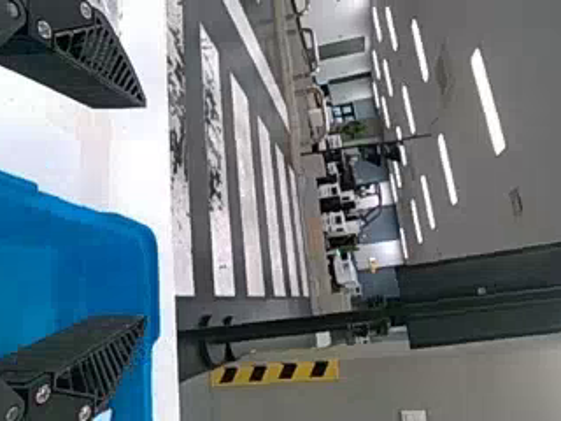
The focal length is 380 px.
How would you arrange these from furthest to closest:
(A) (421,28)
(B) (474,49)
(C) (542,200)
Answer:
(A) (421,28), (B) (474,49), (C) (542,200)

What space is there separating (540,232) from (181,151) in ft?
11.211

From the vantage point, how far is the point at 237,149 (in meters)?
3.721

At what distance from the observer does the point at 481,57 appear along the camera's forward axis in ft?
14.354

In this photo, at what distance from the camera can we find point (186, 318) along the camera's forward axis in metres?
2.204

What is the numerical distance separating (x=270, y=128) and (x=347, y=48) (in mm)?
3993

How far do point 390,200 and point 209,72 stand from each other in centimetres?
806.6

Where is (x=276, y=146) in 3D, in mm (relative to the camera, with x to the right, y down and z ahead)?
(-65, -947, 5634)

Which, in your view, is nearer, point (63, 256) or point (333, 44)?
point (63, 256)

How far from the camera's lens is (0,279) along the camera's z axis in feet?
1.067

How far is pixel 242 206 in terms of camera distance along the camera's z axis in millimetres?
3607

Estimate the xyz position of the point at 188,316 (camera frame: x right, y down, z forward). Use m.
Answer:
(-0.537, 0.619, 2.224)

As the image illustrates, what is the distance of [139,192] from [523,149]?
420.4cm

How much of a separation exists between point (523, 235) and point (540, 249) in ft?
9.666

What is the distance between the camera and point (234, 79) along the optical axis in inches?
156.89

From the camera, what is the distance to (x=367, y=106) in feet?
29.097

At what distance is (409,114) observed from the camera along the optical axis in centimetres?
800.1

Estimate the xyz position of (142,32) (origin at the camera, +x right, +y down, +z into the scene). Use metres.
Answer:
(-0.230, -0.297, 0.632)

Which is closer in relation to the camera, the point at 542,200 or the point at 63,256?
the point at 63,256

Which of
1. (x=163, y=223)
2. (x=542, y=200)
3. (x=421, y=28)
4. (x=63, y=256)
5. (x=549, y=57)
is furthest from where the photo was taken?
(x=421, y=28)

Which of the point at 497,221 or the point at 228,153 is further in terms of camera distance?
the point at 497,221

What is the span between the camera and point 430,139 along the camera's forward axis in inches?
280.24

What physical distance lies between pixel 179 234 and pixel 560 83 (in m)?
3.149
